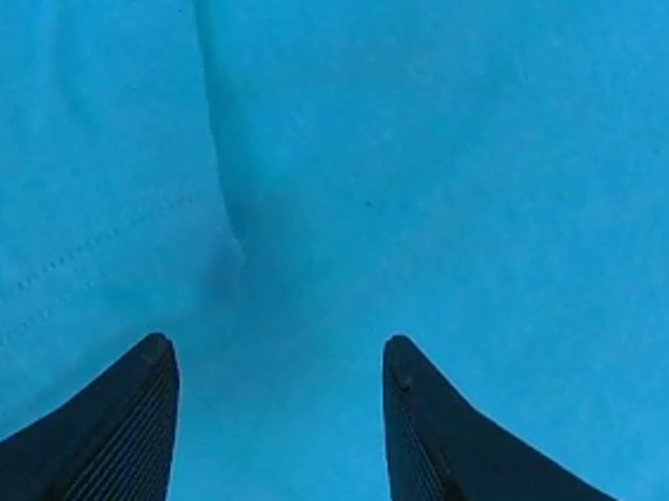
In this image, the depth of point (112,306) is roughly 18 centimetres.
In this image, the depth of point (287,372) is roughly 19 centimetres.
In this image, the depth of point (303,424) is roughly 19 centimetres.
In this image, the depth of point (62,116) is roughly 16 centimetres.
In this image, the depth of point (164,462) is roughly 13 centimetres.
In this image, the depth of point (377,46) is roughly 16 centimetres.
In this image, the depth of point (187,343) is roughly 18 centimetres.
